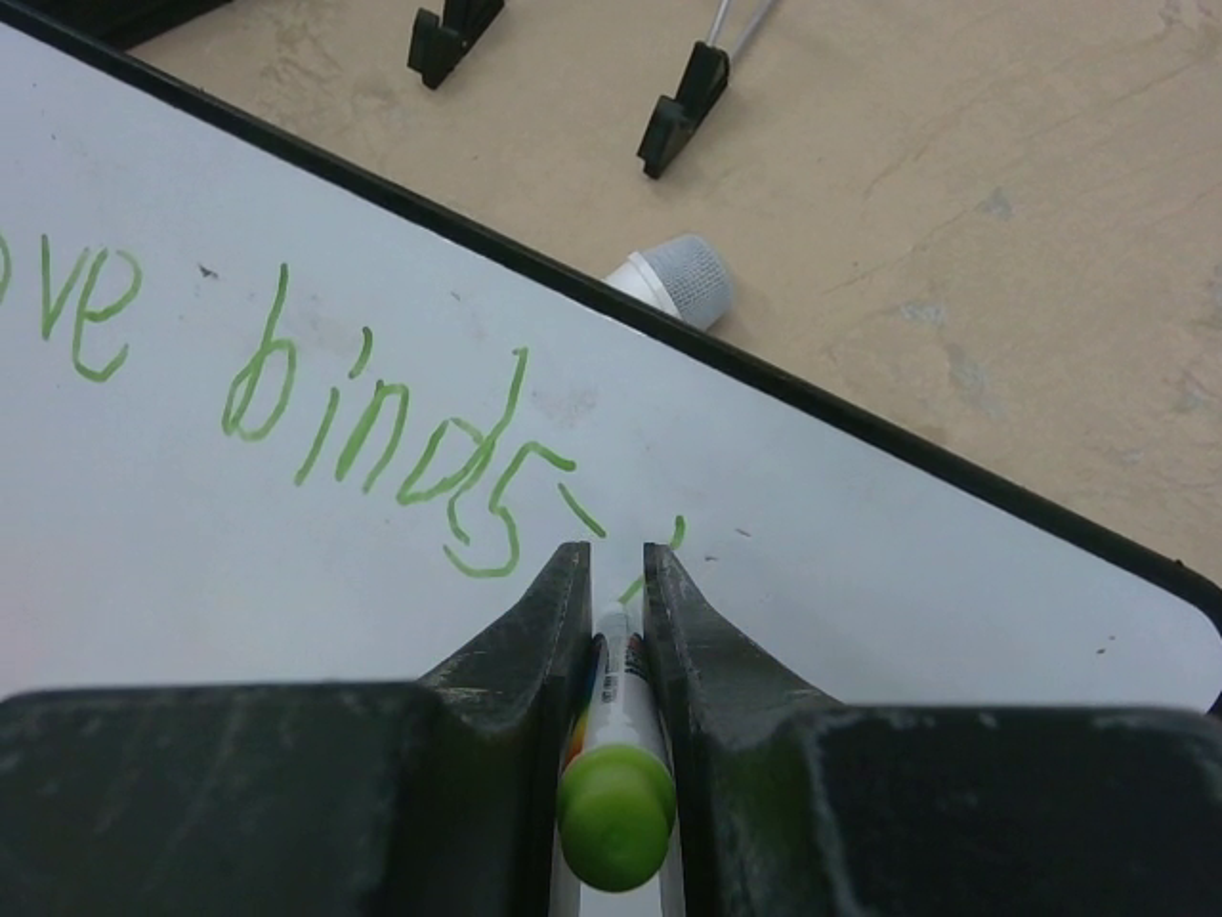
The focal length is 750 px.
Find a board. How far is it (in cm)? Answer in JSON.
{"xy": [312, 415], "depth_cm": 20.4}
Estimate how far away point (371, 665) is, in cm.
21.2
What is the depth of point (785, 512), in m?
0.183
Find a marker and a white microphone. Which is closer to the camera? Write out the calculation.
Marker: pixel (617, 788), depth ≈ 7.6 cm
White microphone: pixel (680, 277), depth ≈ 32.5 cm
Comparison: 7.6 < 32.5
Closer: marker
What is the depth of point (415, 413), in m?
0.198
